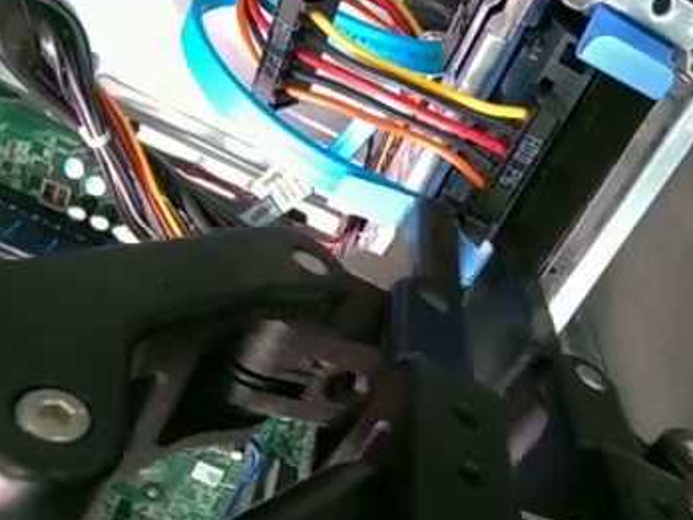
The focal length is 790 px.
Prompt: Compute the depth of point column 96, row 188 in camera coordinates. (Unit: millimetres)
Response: Close to 306 millimetres.

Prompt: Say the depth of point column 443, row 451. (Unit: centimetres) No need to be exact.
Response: About 8 centimetres from the camera.

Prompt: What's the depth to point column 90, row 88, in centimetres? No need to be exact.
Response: Roughly 24 centimetres.

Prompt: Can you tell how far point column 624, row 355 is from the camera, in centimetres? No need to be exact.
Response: Around 26 centimetres.

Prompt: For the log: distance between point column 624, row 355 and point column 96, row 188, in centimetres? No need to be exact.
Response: About 20 centimetres apart.

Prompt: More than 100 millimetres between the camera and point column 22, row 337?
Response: nope

